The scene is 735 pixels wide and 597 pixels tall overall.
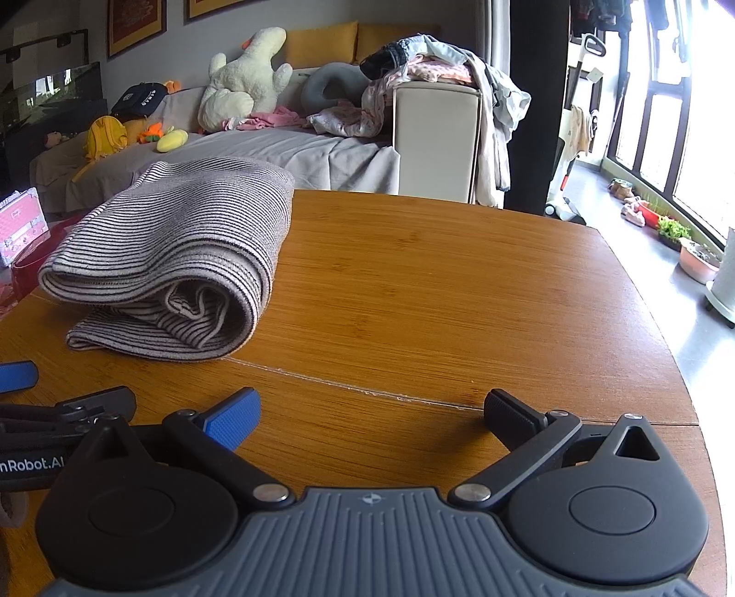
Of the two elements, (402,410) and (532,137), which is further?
(532,137)

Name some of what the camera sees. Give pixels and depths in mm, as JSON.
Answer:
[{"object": "garment", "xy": [184, 244], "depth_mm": 148}]

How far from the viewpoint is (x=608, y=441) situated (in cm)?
6.6

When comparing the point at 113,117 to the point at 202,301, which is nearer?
the point at 202,301

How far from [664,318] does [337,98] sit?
5.644 ft

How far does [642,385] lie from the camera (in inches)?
6.20

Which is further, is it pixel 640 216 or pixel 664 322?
pixel 640 216

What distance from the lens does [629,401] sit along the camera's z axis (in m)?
0.149

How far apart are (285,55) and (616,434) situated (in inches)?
75.06

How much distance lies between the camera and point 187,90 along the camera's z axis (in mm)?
1490

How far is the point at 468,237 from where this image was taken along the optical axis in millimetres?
293

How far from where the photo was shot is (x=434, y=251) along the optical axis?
0.271m

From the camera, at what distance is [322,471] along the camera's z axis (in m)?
0.128

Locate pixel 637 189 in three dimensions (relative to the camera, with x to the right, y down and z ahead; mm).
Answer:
(2488, -1133, 2329)

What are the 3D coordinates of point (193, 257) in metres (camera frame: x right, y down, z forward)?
(-0.085, -0.025, 0.145)

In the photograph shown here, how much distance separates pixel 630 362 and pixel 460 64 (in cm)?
96.6

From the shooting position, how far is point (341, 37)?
1.277 metres

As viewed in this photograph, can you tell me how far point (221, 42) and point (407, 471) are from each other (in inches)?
90.15
